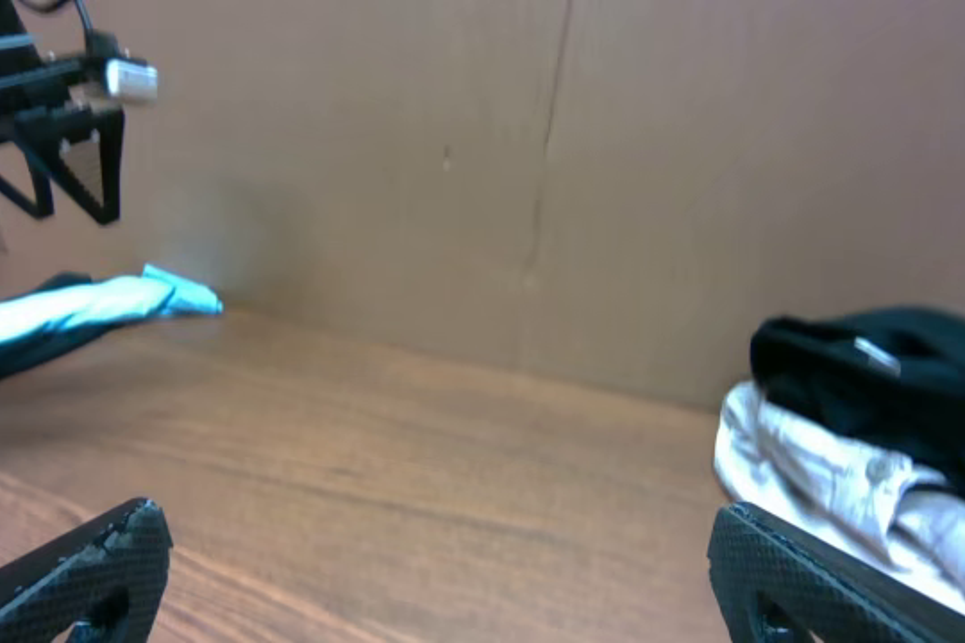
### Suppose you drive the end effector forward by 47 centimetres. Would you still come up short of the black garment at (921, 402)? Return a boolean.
false

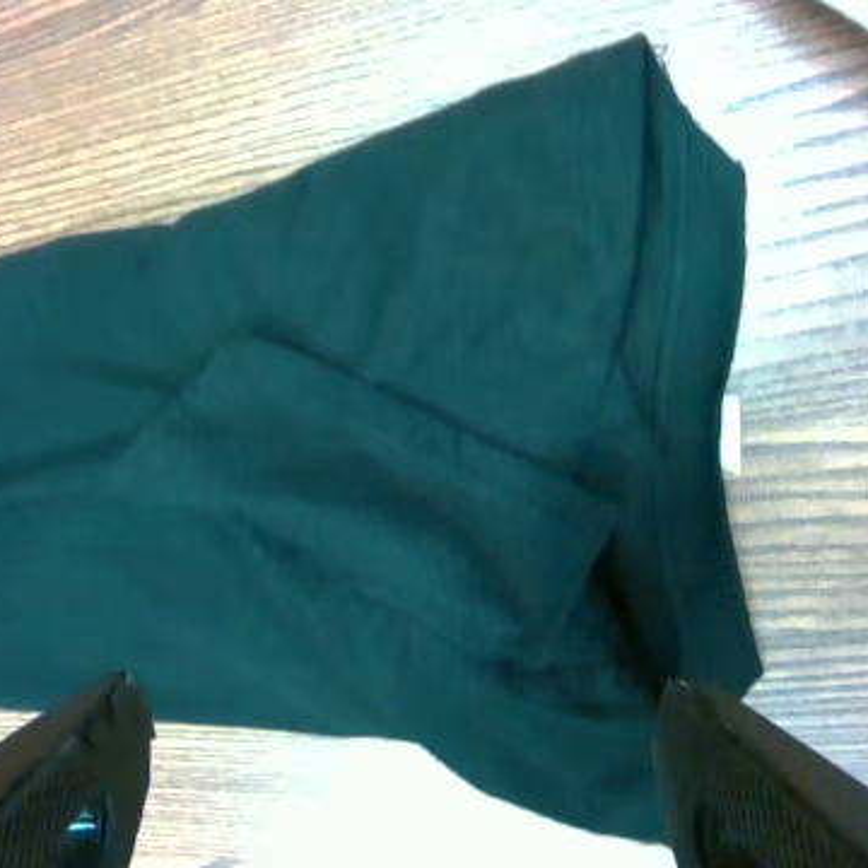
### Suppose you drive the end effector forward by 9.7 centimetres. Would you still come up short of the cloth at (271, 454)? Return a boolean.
true

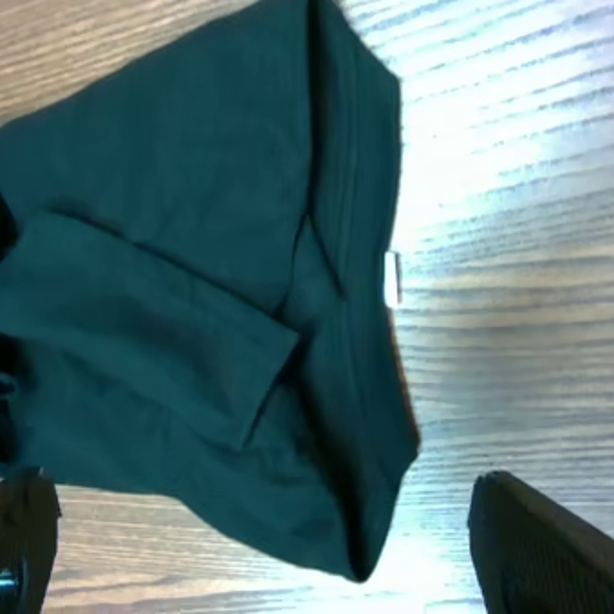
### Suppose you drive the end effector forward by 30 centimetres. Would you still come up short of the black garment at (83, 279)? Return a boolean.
false

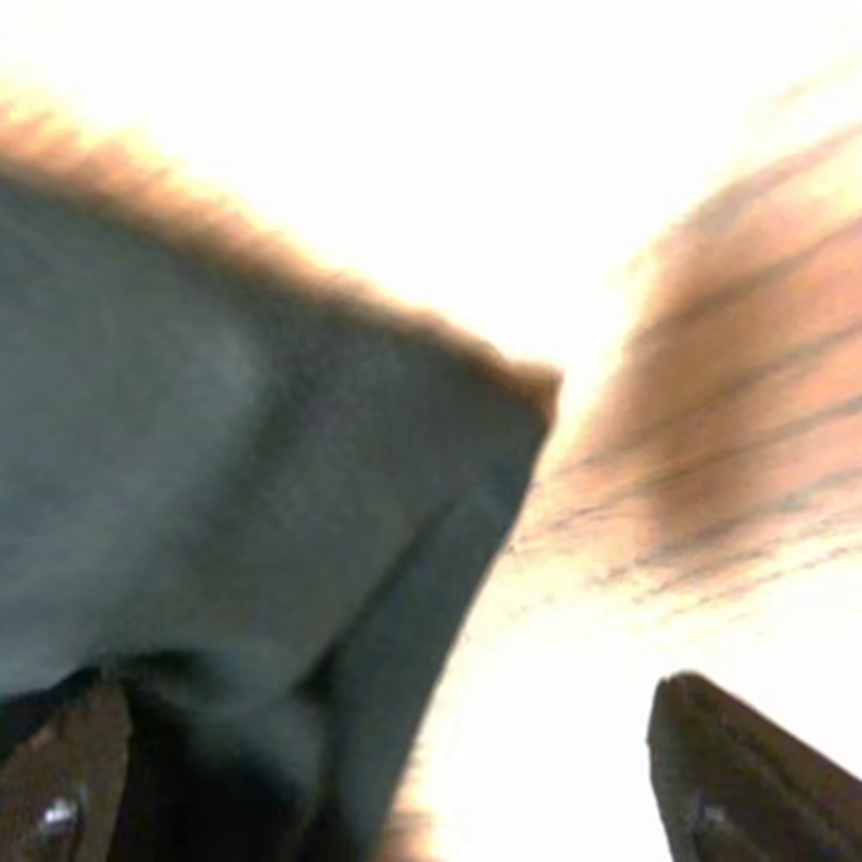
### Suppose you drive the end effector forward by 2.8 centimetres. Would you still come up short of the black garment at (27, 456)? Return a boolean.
true

